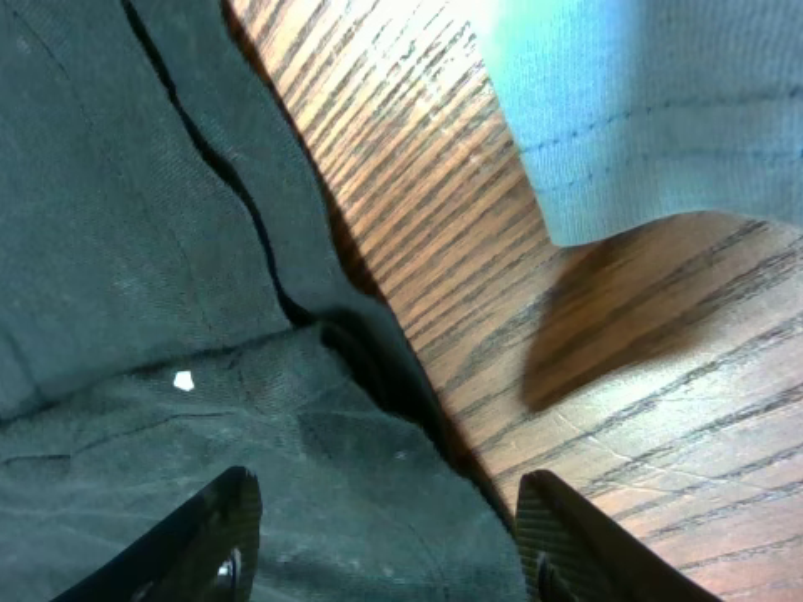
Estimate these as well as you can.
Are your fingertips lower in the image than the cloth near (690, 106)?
Yes.
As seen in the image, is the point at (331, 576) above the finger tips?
No.
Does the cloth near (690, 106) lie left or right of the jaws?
Horizontally, the cloth near (690, 106) is offset from the gripper to the right.
